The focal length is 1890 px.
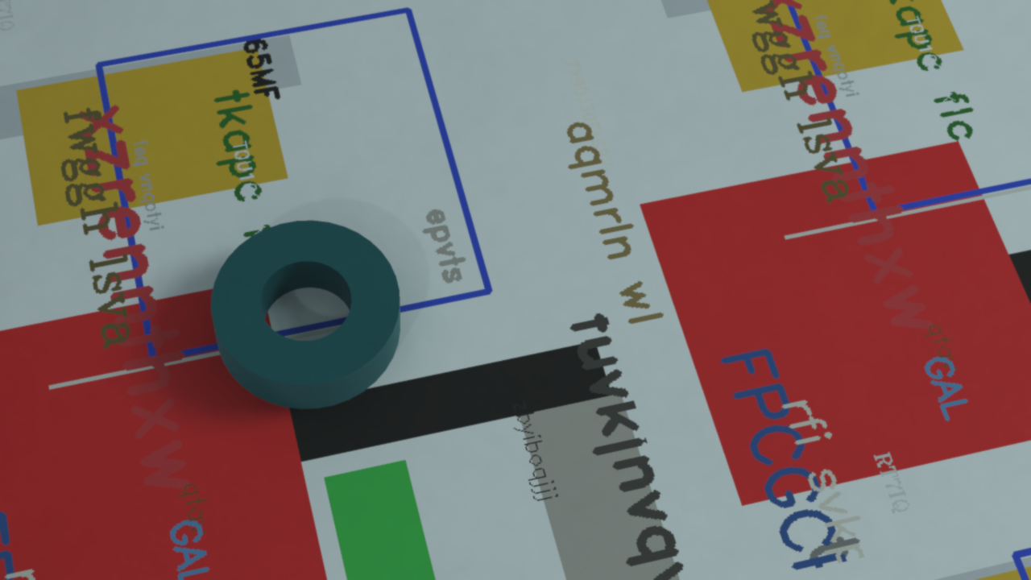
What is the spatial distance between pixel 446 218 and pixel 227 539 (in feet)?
0.484

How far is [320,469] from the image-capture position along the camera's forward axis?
650 millimetres

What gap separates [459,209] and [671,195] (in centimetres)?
8.0

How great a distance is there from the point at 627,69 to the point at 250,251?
6.75 inches

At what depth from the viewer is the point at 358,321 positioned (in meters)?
0.658

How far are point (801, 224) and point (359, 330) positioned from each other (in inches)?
6.86

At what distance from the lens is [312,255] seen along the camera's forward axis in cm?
67.0

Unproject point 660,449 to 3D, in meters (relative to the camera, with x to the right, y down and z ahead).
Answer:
(0.051, 0.056, 0.660)

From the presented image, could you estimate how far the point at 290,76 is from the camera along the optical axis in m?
0.731

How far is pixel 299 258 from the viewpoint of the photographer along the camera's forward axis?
669mm

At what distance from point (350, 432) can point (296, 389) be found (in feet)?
0.084

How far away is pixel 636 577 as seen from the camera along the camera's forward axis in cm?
63.6

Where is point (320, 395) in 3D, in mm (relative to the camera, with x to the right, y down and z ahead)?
(-67, 37, 654)

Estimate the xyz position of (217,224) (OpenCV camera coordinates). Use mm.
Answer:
(-110, -24, 697)

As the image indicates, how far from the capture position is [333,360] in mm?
650

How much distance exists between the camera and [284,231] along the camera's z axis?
2.212ft

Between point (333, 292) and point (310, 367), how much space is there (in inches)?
1.74

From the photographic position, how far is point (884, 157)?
725 millimetres
